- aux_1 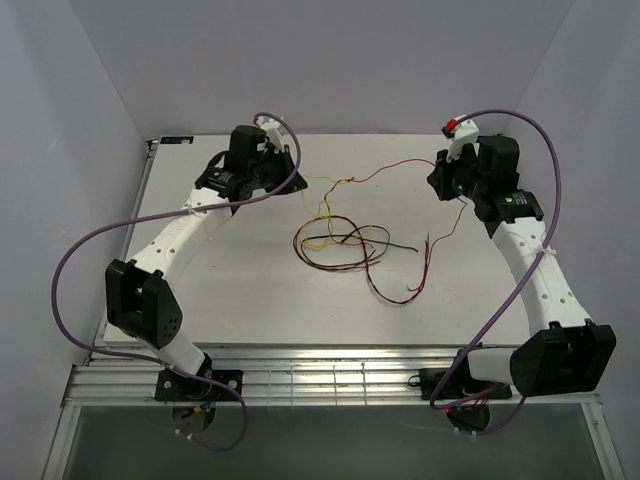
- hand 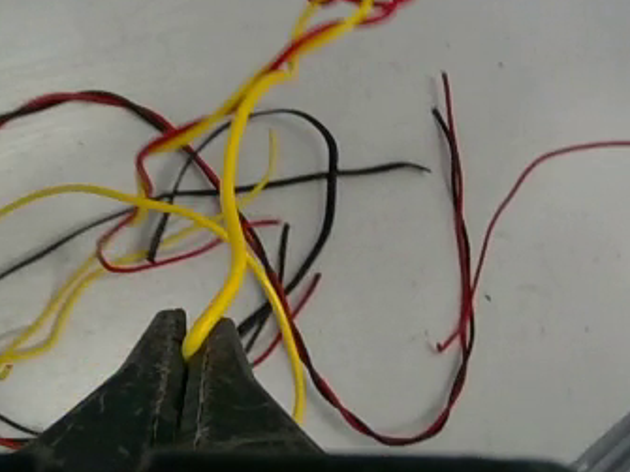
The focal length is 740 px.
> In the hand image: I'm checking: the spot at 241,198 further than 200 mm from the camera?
yep
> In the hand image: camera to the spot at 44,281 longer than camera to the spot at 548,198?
nope
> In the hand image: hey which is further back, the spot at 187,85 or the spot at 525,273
My answer is the spot at 525,273.
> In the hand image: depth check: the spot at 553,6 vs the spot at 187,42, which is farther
The spot at 553,6 is farther.
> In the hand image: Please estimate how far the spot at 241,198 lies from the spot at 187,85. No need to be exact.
roughly 70 mm
